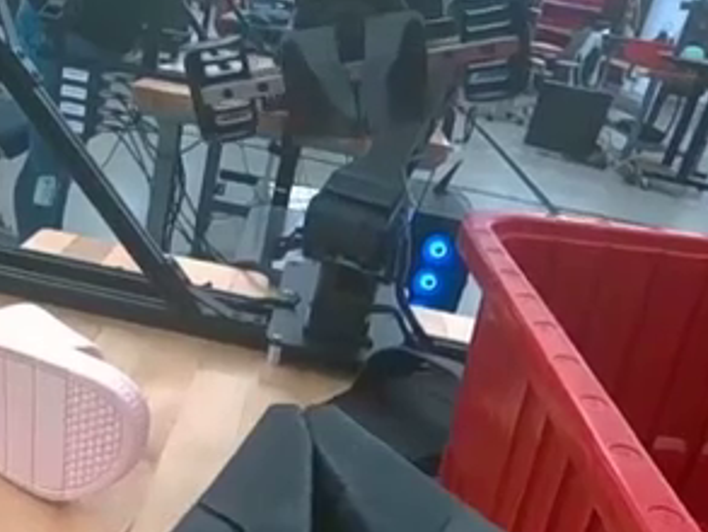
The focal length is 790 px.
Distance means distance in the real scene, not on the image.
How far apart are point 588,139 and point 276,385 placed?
521.0cm

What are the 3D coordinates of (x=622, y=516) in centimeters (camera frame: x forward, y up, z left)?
(24.0, -7.3, -7.7)

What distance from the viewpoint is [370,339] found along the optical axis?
0.727 m

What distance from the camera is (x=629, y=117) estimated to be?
18.420 feet

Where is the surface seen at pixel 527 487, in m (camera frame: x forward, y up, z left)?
(0.367, -0.101, -0.077)

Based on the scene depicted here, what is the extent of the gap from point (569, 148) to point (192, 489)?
5357 millimetres

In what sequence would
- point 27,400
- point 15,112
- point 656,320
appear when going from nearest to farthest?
1. point 27,400
2. point 656,320
3. point 15,112

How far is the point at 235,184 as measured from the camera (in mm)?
3754

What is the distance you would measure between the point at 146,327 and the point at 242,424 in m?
0.170

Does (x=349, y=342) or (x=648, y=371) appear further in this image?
(x=349, y=342)

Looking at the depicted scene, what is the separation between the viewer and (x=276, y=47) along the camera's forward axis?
0.440 metres

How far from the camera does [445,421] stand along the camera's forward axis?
23.92 inches

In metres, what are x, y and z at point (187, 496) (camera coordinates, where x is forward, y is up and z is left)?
(0.492, -0.150, 0.108)

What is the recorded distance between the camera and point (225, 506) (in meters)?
0.073

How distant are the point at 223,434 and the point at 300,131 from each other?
0.245 metres

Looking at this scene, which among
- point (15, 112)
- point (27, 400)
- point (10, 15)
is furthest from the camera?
point (15, 112)

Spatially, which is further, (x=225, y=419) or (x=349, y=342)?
(x=349, y=342)

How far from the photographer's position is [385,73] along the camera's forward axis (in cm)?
41.8

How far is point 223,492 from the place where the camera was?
76mm

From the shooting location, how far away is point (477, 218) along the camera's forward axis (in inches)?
20.03

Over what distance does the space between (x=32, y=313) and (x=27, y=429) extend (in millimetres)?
75

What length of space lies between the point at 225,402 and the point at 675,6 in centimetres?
569.6
